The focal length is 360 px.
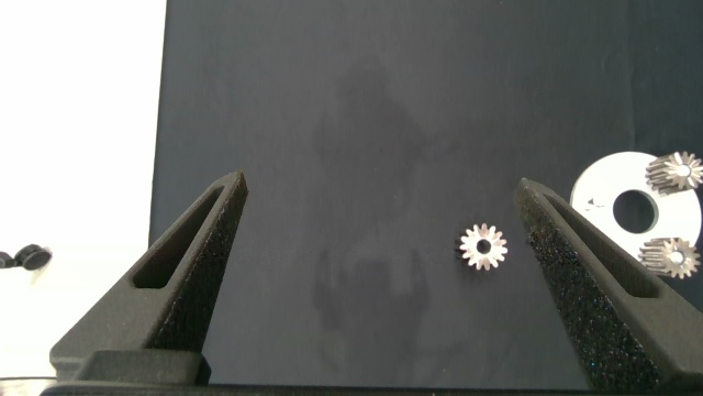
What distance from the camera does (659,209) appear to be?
39.9cm

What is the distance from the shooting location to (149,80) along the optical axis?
0.468 m

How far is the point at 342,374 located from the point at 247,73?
0.386 meters

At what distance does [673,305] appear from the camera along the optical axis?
0.075m

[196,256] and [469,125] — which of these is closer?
[196,256]

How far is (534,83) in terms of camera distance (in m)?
0.438

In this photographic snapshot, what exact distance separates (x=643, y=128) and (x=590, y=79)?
0.274 feet

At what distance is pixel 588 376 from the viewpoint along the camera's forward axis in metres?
0.086

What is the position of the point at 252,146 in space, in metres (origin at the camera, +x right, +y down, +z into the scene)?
(-0.124, -0.063, 0.446)

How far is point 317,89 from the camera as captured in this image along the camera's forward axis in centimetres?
45.3

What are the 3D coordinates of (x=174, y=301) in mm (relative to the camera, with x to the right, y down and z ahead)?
(-37, 22, 73)

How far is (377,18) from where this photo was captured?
18.24 inches

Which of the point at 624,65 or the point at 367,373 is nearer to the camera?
the point at 367,373

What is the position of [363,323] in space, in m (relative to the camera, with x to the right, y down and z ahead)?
(0.013, 0.145, 0.408)

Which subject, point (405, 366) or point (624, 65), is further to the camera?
point (624, 65)

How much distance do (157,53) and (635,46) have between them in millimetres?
612

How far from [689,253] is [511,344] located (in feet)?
0.673

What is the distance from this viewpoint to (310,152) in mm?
441

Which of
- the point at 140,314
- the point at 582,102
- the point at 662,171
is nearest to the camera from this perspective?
the point at 140,314

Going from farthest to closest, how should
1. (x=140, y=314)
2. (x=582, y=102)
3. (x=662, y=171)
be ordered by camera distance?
1. (x=582, y=102)
2. (x=662, y=171)
3. (x=140, y=314)

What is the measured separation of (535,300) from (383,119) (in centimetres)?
27.4

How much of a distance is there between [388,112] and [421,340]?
27.2 centimetres

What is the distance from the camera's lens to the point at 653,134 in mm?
419
